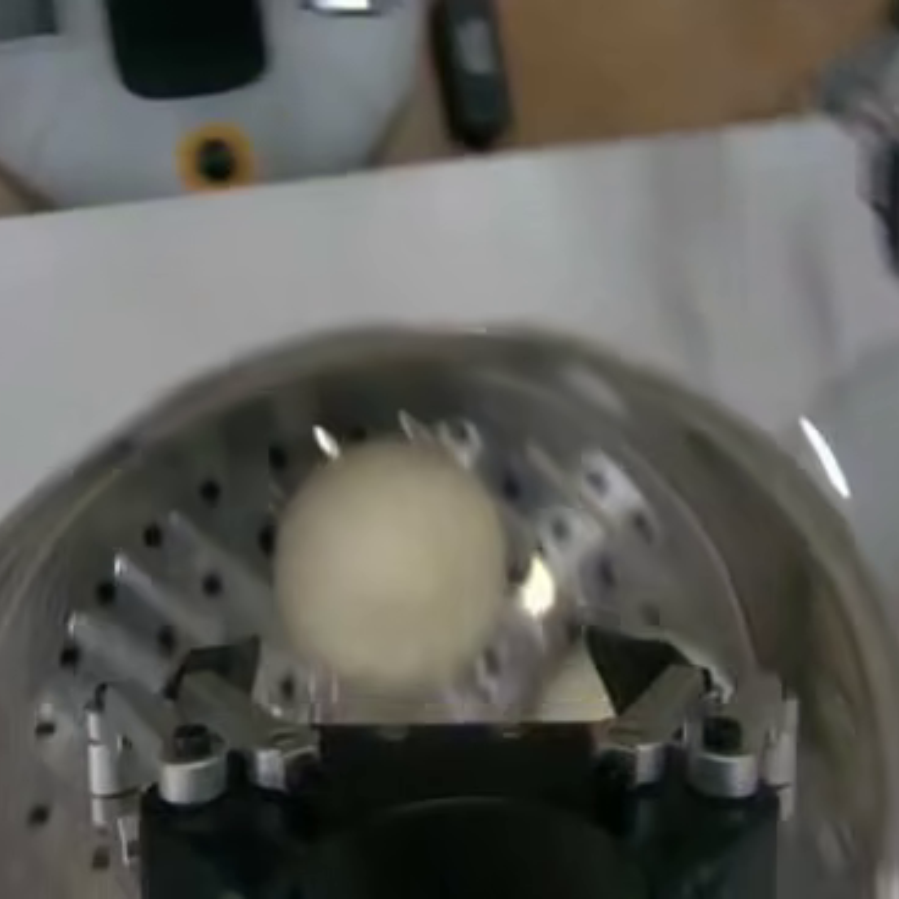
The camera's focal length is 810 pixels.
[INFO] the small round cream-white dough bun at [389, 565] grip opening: 3 inches.
